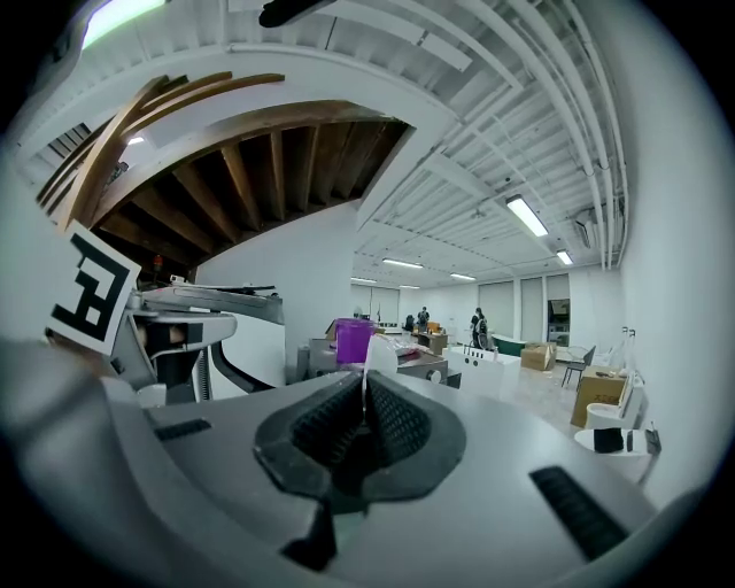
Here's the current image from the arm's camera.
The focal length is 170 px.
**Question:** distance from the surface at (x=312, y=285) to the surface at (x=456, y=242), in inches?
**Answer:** Around 121.6 inches.

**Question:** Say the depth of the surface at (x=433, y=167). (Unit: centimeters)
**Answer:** Around 138.0 centimeters.

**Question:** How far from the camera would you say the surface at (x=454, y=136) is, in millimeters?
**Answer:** Around 936 millimeters.

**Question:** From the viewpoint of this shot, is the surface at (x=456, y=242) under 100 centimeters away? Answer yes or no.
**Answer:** No.

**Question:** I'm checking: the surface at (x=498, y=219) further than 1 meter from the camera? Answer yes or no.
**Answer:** Yes.

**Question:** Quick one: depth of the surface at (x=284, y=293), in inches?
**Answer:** Around 70.7 inches.

